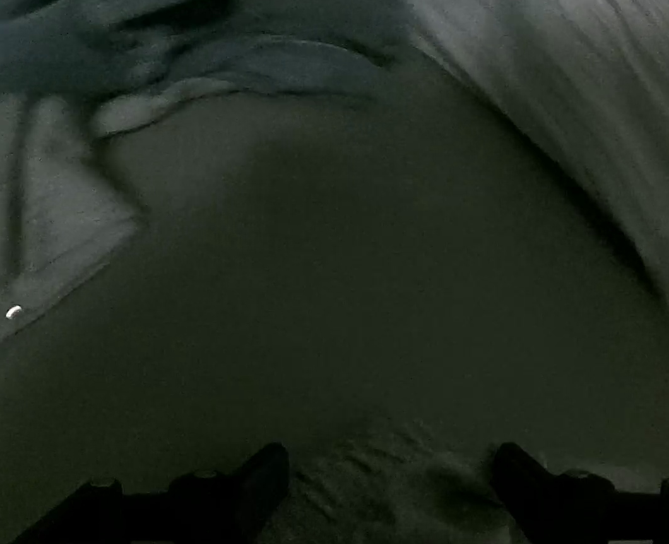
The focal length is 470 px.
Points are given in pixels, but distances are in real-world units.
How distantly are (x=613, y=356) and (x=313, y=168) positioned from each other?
0.769ft

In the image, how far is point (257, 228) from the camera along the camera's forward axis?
213mm

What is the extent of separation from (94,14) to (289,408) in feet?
0.612

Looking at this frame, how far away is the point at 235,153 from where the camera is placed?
234 millimetres

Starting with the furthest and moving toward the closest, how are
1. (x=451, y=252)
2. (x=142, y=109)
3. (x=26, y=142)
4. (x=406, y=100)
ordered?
(x=406, y=100)
(x=451, y=252)
(x=142, y=109)
(x=26, y=142)

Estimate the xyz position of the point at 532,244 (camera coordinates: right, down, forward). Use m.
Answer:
(0.137, -0.022, 0.309)

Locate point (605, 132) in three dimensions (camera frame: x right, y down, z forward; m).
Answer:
(0.221, -0.125, 0.339)

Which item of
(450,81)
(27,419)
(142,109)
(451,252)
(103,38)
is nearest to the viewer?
(27,419)

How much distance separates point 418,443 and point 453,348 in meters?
0.059

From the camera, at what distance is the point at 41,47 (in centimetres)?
14.9

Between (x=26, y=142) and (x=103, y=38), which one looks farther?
(x=103, y=38)

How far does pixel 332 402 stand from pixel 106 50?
18.6 cm

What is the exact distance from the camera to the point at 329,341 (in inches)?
7.71

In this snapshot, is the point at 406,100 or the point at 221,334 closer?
the point at 221,334

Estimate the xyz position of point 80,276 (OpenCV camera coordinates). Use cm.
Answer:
(-9.7, -0.1, 16.2)

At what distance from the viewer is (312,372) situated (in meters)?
0.184

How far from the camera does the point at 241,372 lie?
0.171 metres

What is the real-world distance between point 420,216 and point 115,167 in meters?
0.167

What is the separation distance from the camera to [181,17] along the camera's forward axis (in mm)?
199

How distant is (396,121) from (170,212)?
0.185m

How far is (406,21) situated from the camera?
0.298 meters

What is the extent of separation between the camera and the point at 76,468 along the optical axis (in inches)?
4.97
